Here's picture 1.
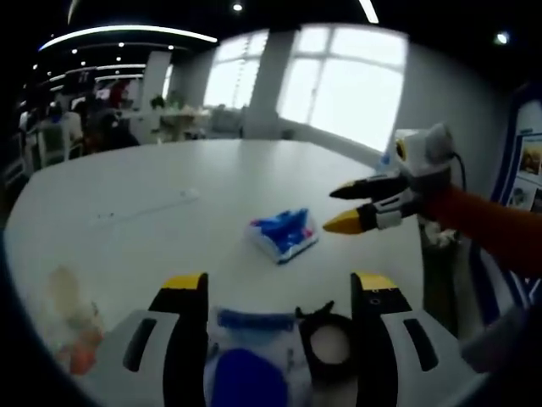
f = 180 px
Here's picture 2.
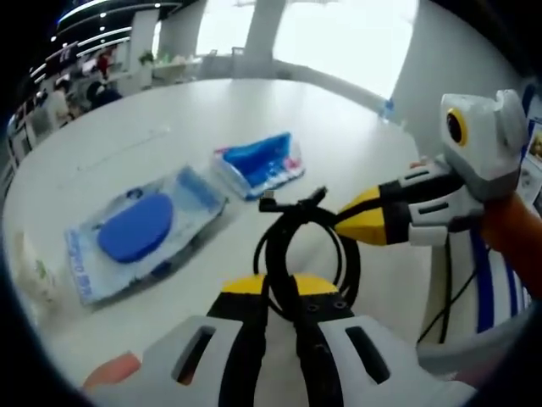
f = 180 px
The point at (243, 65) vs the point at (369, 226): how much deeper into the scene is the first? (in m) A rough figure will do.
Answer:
0.9
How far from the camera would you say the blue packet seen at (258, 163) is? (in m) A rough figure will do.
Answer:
0.3
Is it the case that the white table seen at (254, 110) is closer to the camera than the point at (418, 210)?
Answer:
No.
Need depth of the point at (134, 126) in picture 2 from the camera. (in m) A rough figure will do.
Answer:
0.3
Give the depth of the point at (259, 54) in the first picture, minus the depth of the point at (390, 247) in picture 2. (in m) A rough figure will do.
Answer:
2.3
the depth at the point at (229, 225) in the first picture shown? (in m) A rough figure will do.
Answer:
0.4
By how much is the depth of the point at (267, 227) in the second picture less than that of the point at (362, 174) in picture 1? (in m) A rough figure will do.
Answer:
0.9
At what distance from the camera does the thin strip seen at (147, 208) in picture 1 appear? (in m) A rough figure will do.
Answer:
0.3
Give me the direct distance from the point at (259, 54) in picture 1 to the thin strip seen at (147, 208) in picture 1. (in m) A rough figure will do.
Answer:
3.5
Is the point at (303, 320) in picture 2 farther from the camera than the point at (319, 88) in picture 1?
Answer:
No.
